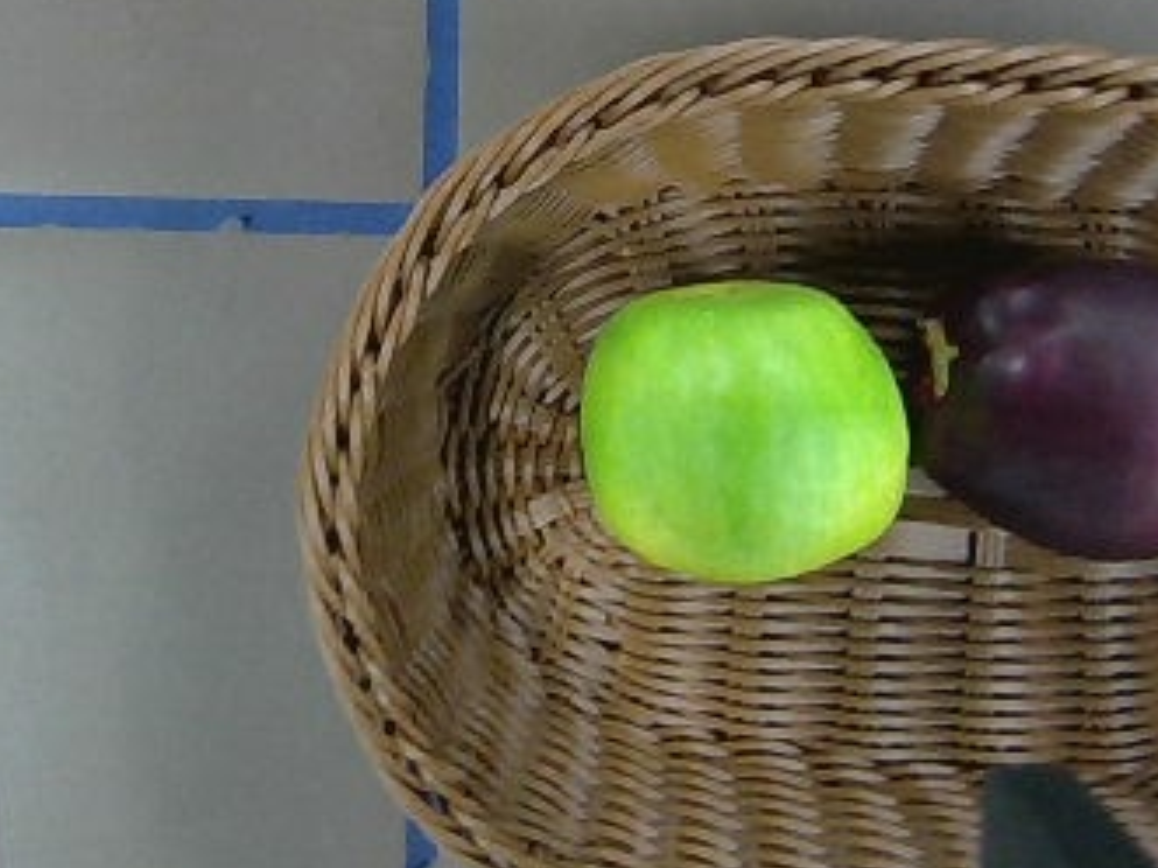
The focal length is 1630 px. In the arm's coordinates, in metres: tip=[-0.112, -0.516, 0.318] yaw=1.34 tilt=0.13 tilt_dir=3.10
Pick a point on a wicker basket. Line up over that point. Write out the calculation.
Wicker basket: at (725, 778)
Spot straight below the gripper: (439, 465)
Error right in the picture ~ 0.079 m
Error up in the picture ~ -0.090 m
Picture right, in the arm's axes = (cos(yaw), sin(yaw)) = (cos(1.34), sin(1.34)) = (0.229, 0.973)
Picture up, in the arm's axes = (-sin(yaw), cos(yaw)) = (-0.973, 0.229)
Move = error right * picture right + error up * picture up = 0.079 * (0.229, 0.973) + (-0.090) * (-0.973, 0.229) = (0.106, 0.056) m
Target = tip + move = (-0.112, -0.516) + (0.106, 0.056) = (-0.006, -0.460) m
Length of the move = sqrt(0.106**2 + 0.056**2) = 0.120 m
Already lined up (within 0.02 m)? 0.120 >= 0.02, so no
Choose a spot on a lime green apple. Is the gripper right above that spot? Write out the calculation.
Lime green apple: at (743, 400)
Spot straight below the gripper: (439, 465)
Error right in the picture ~ 0.073 m
Error up in the picture ~ 0.022 m
Picture right, in the arm's axes = (cos(yaw), sin(yaw)) = (cos(1.34), sin(1.34)) = (0.229, 0.973)
Picture up, in the arm's axes = (-sin(yaw), cos(yaw)) = (-0.973, 0.229)
Move = error right * picture right + error up * picture up = 0.073 * (0.229, 0.973) + 0.022 * (-0.973, 0.229) = (-0.005, 0.076) m
Target = tip + move = (-0.112, -0.516) + (-0.005, 0.076) = (-0.117, -0.440) m
Length of the move = sqrt((-0.005)**2 + 0.076**2) = 0.076 m
Lined up (within 0.02 m)? 0.076 >= 0.02, so no
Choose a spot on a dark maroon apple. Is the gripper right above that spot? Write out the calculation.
Dark maroon apple: at (1093, 400)
Spot straight below the gripper: (439, 465)
Error right in the picture ~ 0.158 m
Error up in the picture ~ 0.020 m
Picture right, in the arm's axes = (cos(yaw), sin(yaw)) = (cos(1.34), sin(1.34)) = (0.229, 0.973)
Picture up, in the arm's axes = (-sin(yaw), cos(yaw)) = (-0.973, 0.229)
Move = error right * picture right + error up * picture up = 0.158 * (0.229, 0.973) + 0.020 * (-0.973, 0.229) = (0.017, 0.158) m
Target = tip + move = (-0.112, -0.516) + (0.017, 0.158) = (-0.095, -0.358) m
Length of the move = sqrt(0.017**2 + 0.158**2) = 0.159 m
Lined up (within 0.02 m)? 0.159 >= 0.02, so no
